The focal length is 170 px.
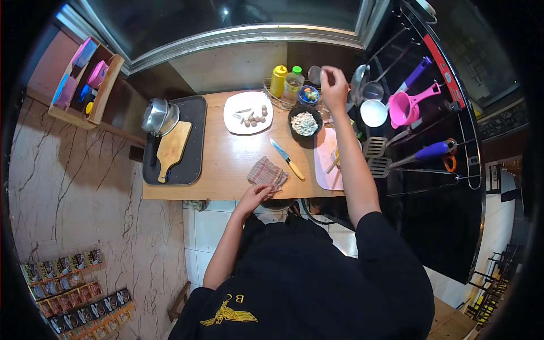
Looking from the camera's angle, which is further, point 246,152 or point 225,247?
point 246,152

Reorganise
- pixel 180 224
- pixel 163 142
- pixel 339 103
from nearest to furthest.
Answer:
pixel 339 103 < pixel 163 142 < pixel 180 224

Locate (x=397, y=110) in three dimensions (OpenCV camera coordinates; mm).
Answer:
(343, -181, 347)

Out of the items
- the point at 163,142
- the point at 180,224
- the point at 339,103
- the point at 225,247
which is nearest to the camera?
the point at 339,103

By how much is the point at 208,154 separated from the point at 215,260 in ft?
1.573

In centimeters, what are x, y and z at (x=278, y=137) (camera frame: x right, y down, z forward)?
(3.8, -17.9, 75.2)

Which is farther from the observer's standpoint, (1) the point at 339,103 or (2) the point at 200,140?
(2) the point at 200,140

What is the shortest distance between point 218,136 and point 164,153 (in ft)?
0.905

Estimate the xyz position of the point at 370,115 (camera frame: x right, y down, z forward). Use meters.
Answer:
(0.318, -0.197, 0.458)

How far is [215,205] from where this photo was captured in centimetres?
142.9

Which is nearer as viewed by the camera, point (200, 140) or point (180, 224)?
point (200, 140)

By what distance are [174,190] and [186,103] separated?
0.446m

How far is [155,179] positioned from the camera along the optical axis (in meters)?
0.711

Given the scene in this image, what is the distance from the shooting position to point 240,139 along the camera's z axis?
0.745 m

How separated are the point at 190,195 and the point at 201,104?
44.2 centimetres

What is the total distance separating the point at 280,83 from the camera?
652 mm

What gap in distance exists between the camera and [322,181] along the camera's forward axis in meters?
0.723

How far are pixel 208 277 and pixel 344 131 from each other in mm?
494

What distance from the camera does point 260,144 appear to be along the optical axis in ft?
2.452

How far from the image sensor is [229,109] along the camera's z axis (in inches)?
29.67

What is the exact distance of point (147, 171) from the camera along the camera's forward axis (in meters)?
0.719

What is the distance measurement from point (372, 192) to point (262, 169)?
17.78 inches

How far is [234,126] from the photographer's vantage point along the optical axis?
745 mm
